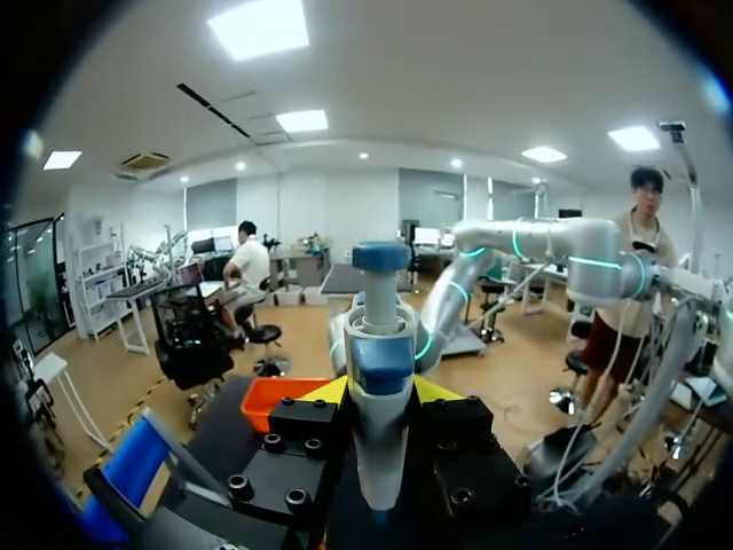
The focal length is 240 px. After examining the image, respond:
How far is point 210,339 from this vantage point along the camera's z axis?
1455mm

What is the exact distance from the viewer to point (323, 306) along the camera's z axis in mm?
3677

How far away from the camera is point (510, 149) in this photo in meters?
3.173

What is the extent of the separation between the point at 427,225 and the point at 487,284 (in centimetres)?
326.2

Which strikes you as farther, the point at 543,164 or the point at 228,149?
the point at 543,164

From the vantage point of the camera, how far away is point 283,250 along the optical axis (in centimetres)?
444.9

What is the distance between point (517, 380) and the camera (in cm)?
181.2

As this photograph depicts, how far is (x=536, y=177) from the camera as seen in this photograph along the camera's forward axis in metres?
4.207

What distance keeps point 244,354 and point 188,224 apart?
15.456ft

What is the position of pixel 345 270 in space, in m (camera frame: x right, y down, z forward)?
(-0.359, -0.170, 2.606)

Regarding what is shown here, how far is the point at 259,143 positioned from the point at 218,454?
13.043ft

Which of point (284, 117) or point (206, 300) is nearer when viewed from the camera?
point (206, 300)

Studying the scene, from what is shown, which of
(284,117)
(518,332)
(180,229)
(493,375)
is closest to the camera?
(493,375)

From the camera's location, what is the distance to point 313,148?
3355 mm

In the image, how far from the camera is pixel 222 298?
7.210ft

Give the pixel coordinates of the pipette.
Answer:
(381, 379)

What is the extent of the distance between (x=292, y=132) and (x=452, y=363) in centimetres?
355.8

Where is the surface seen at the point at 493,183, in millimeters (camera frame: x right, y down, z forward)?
(2907, -2618, 5313)
